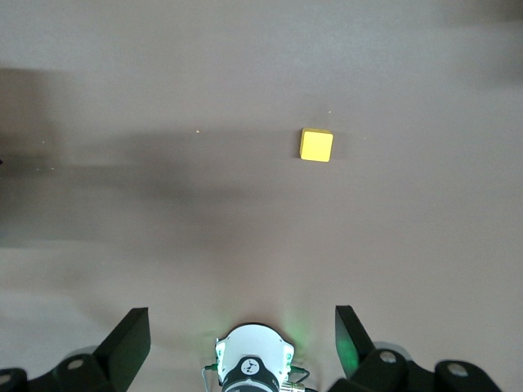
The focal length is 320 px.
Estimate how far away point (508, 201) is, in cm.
61.6
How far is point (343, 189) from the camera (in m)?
0.627
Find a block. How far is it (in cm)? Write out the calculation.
Pixel: (316, 146)
Edge pixels: (300, 143), (332, 147)
Size in the image = √((332 − 300)² + (147 − 143)²) = 32 px
Actual size ≈ 5.5 cm
Distance from the camera = focal length × actual size ÷ size in the image = 320 × 5.5 ÷ 32 = 55.0 cm
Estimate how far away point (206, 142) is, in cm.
60.9
